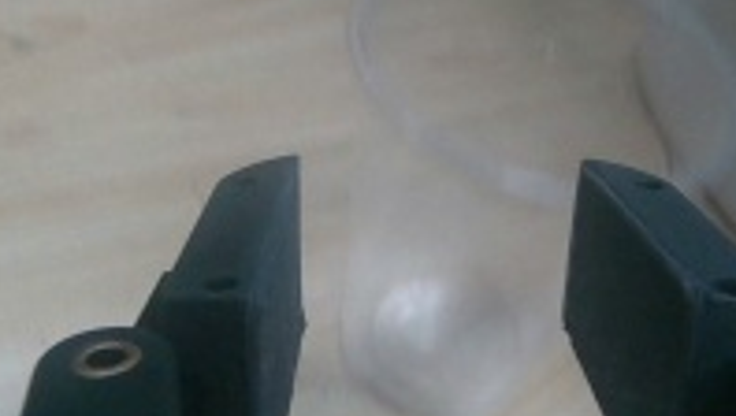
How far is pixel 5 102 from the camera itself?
23.8 centimetres

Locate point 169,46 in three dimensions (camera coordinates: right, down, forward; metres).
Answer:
(-0.066, -0.053, 0.264)

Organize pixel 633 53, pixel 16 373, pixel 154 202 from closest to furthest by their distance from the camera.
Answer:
1. pixel 16 373
2. pixel 154 202
3. pixel 633 53

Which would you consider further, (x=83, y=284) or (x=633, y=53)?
(x=633, y=53)

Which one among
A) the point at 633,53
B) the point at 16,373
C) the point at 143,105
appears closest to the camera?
the point at 16,373

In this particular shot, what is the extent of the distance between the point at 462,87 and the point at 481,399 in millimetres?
116

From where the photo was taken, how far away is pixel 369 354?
0.195 meters

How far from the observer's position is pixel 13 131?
230 mm

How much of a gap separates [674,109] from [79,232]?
186mm

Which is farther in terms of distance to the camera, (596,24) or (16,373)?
(596,24)

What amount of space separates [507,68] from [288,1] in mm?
82

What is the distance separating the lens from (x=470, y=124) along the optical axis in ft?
0.865

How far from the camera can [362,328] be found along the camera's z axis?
0.636 ft

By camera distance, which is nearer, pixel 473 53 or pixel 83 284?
pixel 83 284

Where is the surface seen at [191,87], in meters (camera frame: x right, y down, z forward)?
(-0.056, -0.038, 0.254)

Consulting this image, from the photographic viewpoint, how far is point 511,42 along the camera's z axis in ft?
0.968

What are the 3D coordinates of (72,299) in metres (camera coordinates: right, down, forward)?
(-0.073, 0.023, 0.199)

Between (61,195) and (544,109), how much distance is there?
0.156m

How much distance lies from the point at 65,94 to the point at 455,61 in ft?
0.426

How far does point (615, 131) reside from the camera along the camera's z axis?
0.271 m

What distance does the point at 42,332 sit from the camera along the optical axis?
19.2 centimetres

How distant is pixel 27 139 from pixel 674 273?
0.651ft

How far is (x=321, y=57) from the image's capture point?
0.272 meters
